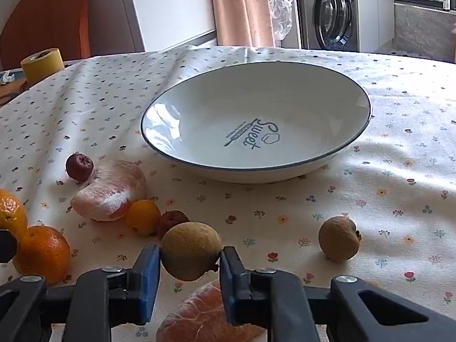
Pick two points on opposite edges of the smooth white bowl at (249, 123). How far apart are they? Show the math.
True size ~ 19.7 cm
Opposite edges: (141, 129), (370, 116)
Size in pixels = sqrt((370 - 141)**2 + (129 - 116)**2) = 229 px
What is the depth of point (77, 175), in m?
0.342
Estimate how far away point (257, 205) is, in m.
0.273
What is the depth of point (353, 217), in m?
0.246
